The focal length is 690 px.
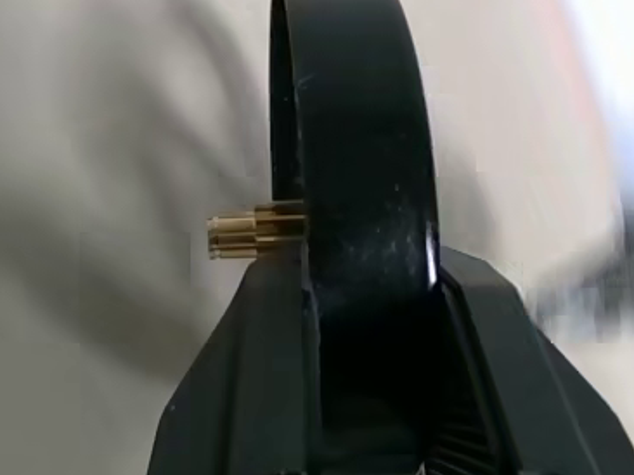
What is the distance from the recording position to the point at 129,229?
0.118m

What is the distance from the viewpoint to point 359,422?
7.7cm

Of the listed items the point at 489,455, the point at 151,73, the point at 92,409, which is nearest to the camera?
the point at 489,455

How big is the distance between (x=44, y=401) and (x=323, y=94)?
0.058 m

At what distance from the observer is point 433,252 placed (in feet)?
0.257

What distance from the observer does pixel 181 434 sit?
6.5cm

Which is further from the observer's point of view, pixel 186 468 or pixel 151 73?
pixel 151 73

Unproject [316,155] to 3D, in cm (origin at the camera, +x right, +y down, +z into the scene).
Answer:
(0.0, -0.9, 7.8)

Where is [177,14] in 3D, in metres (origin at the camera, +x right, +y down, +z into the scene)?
(-0.029, -0.047, 0.140)

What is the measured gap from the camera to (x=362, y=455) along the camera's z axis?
7.9 centimetres

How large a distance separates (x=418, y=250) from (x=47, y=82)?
0.223 feet

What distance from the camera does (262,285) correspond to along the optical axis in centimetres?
7.8

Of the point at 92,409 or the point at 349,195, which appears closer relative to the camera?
the point at 349,195

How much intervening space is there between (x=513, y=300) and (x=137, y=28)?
0.090m

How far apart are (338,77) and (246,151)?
76 millimetres

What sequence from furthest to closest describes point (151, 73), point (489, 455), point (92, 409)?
point (151, 73)
point (92, 409)
point (489, 455)

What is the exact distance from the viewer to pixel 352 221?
7.7 cm

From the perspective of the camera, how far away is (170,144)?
13.2 centimetres

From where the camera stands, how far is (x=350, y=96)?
8.1cm

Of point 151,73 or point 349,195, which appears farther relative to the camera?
point 151,73

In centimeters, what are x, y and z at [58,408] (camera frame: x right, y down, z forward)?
(-3.7, 2.5, 9.8)

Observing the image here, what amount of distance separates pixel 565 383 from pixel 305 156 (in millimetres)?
36

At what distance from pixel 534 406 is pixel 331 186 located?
0.102 feet
